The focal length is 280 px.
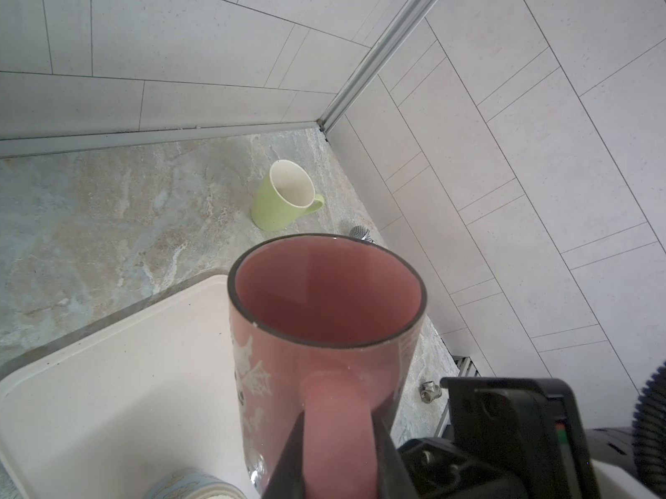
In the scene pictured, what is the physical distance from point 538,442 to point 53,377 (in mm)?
397

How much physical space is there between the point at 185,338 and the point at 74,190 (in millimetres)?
219

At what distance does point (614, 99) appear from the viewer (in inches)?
18.04

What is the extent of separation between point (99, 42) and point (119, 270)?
24.4 cm

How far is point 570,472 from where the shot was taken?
0.092 m

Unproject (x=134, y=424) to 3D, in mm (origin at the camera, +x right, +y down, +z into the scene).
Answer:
(-215, 178, 298)

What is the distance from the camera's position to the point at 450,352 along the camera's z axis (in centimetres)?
78.4

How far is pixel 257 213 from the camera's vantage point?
0.478 metres

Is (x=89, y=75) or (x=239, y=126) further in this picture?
(x=239, y=126)

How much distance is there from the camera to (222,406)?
355mm

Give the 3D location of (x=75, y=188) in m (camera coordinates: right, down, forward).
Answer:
(-0.319, -0.070, 0.353)

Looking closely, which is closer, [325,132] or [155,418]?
[155,418]

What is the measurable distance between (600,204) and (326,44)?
573 mm

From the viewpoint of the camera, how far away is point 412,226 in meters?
0.736

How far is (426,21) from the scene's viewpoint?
0.578 metres

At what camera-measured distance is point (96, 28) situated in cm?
31.6

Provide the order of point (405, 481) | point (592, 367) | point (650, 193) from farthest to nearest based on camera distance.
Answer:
point (592, 367) > point (650, 193) > point (405, 481)

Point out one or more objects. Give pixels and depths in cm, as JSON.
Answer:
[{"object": "tray", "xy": [78, 389], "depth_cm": 28.2}]
